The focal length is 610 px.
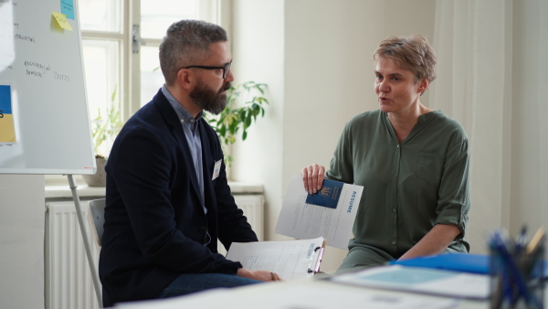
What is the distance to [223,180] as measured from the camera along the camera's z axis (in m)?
2.18

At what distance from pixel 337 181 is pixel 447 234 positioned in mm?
416

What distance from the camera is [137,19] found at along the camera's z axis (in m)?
3.50

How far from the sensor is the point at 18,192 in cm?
271

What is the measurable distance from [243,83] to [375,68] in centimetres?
148

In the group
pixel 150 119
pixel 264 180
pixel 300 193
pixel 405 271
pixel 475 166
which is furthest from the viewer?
pixel 264 180

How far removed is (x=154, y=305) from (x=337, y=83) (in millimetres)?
2696

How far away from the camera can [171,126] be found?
1.85 meters

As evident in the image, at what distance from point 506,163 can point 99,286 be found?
1.90m

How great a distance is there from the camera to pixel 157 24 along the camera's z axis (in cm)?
361

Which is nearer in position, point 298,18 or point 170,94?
point 170,94

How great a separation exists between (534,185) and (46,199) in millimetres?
2324

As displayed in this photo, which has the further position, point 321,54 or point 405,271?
point 321,54

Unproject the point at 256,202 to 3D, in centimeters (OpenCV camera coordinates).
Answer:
(-10, 27, 340)

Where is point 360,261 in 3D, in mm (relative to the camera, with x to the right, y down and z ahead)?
(299, 369, 2104)

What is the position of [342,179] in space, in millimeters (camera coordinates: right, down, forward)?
(267, 97, 2346)

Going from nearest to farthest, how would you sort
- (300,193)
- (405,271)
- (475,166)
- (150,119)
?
1. (405,271)
2. (150,119)
3. (300,193)
4. (475,166)

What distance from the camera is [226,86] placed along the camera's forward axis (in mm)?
2039

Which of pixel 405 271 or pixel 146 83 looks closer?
pixel 405 271

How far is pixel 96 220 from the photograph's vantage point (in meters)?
1.93

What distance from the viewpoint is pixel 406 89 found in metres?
2.17

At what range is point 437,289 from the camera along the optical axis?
2.86ft

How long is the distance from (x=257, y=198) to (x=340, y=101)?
2.34 ft
